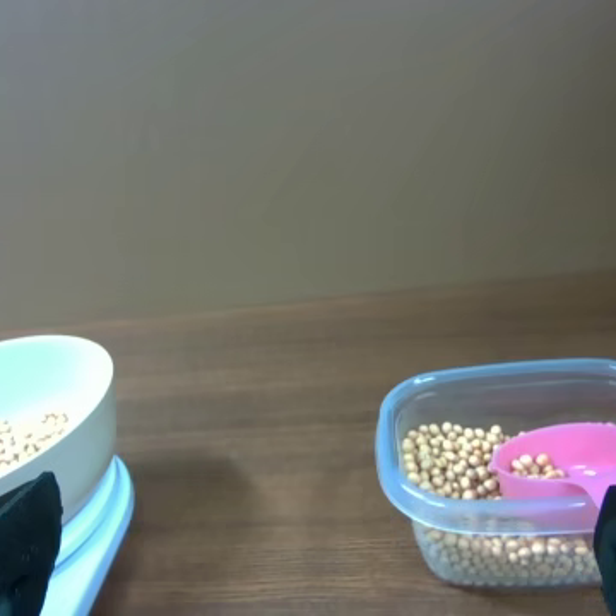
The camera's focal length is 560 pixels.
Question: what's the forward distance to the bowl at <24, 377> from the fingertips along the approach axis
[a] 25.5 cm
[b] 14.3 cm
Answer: a

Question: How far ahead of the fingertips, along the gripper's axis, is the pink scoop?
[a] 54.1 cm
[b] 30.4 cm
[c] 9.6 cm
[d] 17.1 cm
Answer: d

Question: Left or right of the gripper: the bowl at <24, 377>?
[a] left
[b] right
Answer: a

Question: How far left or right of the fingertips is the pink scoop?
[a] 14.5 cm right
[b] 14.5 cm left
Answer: a

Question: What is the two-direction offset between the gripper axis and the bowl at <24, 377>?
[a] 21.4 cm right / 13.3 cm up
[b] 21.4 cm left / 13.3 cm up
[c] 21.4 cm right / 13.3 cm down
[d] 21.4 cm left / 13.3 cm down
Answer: d

